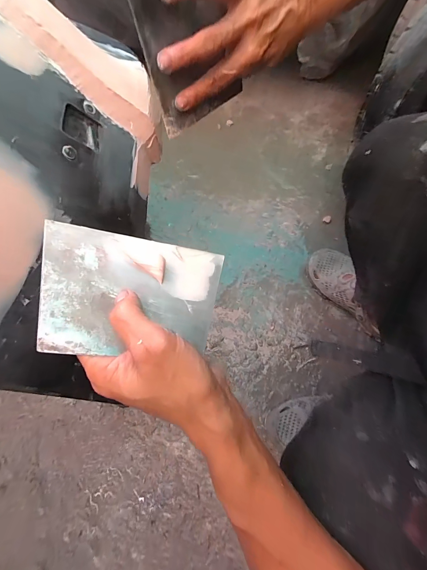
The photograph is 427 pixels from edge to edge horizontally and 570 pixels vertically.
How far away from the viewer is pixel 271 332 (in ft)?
2.14

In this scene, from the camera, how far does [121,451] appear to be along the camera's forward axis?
588 mm

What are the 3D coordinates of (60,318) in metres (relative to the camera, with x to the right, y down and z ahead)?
(-0.105, 0.023, 0.182)

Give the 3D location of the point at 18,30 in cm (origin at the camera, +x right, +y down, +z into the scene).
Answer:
(-17.6, -22.9, 24.7)

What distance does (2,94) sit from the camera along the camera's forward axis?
225mm

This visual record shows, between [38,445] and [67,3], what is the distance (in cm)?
101.9

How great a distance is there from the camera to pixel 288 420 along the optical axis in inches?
21.75

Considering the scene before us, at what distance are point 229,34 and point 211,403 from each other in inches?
12.43

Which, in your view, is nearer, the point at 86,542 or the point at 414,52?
the point at 414,52

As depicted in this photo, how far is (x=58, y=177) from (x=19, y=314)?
0.13 m

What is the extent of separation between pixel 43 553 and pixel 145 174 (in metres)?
0.71

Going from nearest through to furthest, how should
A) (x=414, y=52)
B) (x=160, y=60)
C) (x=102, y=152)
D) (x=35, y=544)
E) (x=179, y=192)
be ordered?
(x=160, y=60)
(x=102, y=152)
(x=414, y=52)
(x=35, y=544)
(x=179, y=192)

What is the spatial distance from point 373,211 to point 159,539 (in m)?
0.72

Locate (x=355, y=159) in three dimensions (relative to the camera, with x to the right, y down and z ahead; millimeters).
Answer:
(174, -153, 339)

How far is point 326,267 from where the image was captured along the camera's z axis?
0.66 meters

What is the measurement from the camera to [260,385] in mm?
613

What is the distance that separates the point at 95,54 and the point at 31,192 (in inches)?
7.30

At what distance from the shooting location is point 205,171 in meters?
0.78

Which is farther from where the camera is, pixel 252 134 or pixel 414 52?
pixel 252 134

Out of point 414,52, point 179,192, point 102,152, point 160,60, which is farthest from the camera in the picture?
point 179,192

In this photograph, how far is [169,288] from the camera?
22.0cm

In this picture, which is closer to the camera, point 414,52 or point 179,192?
point 414,52

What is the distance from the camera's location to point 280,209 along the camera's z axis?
0.75 meters
